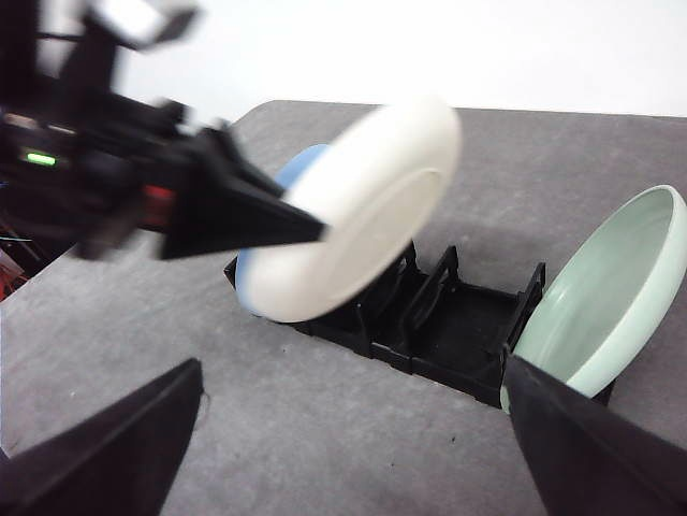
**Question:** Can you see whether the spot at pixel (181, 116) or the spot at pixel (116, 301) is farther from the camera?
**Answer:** the spot at pixel (116, 301)

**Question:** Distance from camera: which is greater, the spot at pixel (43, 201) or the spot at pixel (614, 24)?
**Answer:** the spot at pixel (614, 24)

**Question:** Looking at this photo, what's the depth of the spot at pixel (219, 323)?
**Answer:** 61.1 cm

